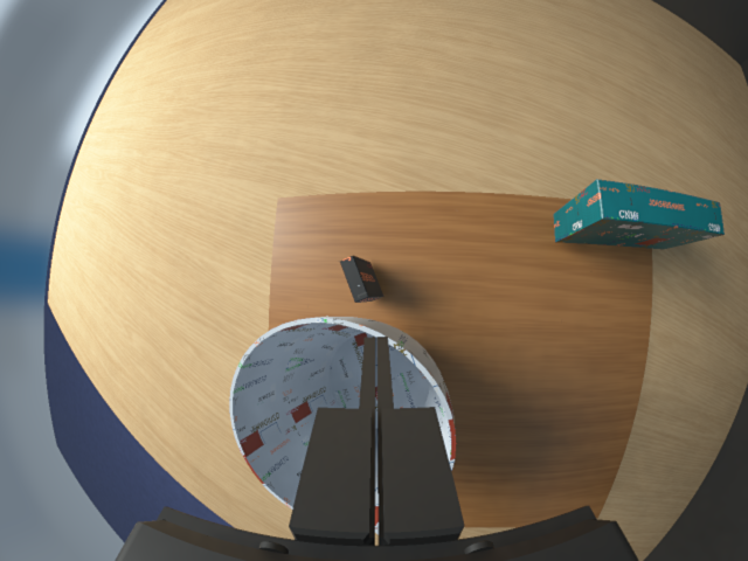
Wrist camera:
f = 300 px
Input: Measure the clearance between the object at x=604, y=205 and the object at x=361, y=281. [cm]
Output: 18.1
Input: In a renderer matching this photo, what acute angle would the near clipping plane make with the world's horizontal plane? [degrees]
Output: 14
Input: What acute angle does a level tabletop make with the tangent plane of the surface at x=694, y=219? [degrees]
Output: 0
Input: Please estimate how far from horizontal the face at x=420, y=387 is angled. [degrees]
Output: 0
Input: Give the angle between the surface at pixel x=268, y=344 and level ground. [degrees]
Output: 87
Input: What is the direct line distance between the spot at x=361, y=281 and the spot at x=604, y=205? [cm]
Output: 19.5
